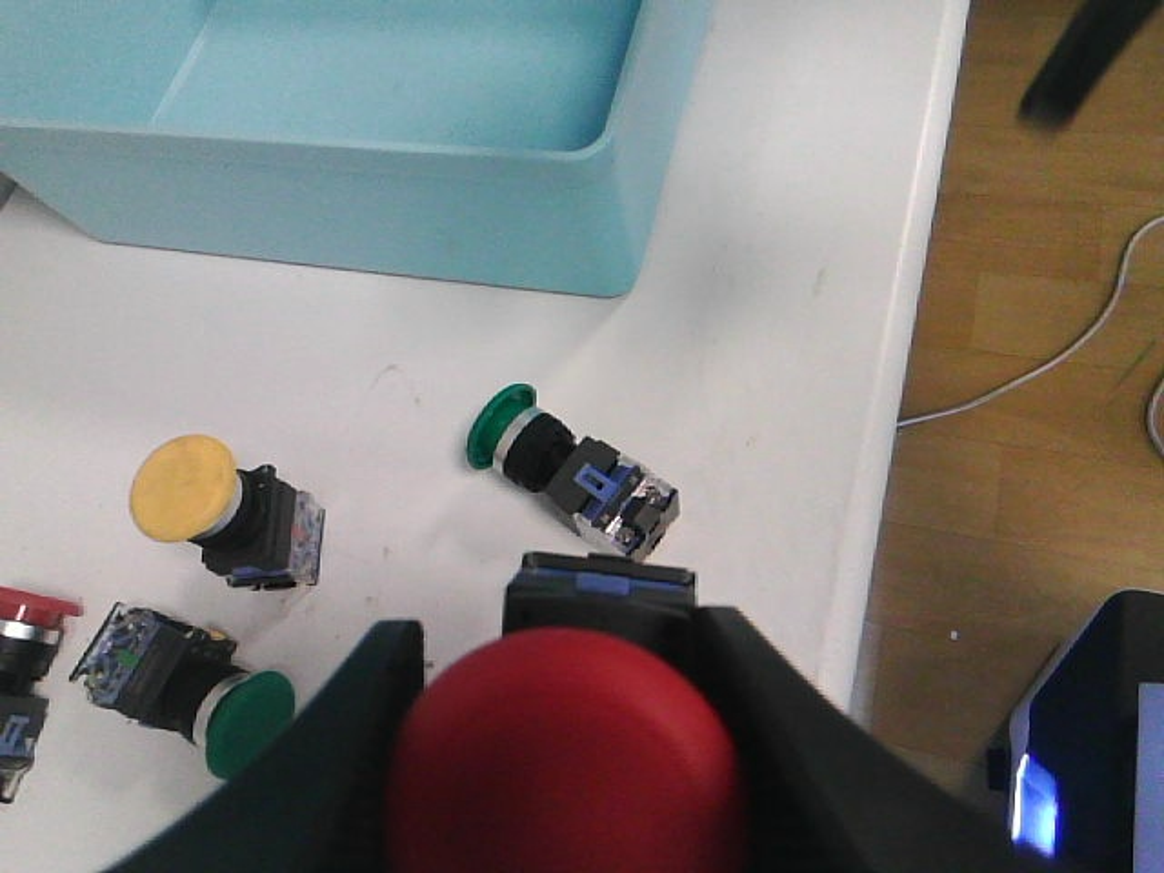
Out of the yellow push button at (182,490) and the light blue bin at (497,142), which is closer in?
the yellow push button
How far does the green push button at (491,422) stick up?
3.2 cm
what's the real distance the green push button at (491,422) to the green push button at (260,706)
12.7 cm
